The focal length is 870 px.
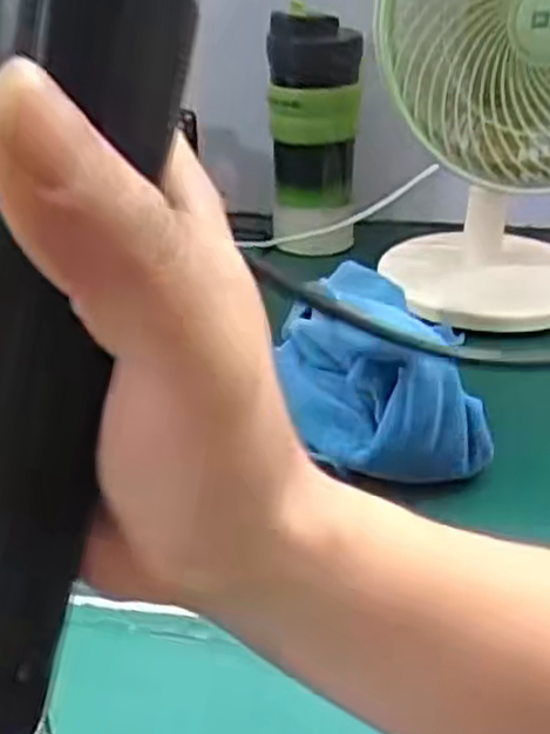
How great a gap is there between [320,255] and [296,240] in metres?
0.032

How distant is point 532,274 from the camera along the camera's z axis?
0.753 meters

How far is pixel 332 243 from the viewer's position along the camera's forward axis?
0.868m

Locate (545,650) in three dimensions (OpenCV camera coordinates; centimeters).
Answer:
(7.6, 7.9, 23.4)

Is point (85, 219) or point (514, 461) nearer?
point (85, 219)

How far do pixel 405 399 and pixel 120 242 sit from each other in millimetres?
383

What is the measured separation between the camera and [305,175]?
2.953ft

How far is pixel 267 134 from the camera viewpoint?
89.3 cm

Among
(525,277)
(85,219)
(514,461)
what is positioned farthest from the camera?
(525,277)

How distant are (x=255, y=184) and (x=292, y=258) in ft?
0.395

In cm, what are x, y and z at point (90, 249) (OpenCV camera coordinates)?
(-2.7, -1.7, 13.1)

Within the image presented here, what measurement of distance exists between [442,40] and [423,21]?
0.018 meters

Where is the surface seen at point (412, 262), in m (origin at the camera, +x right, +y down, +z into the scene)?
(0.124, -0.095, 0.788)

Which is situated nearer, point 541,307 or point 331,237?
point 541,307

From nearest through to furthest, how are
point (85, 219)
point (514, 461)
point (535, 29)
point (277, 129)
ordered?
point (85, 219) < point (535, 29) < point (514, 461) < point (277, 129)

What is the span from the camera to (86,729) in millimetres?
315

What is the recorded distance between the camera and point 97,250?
0.429ft

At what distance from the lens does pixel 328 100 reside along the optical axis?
800mm

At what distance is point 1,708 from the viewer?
0.605 feet

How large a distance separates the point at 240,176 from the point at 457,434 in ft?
1.749

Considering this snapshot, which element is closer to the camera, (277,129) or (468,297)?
(468,297)

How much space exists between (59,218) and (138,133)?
66 millimetres

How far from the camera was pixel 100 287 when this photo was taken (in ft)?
0.441
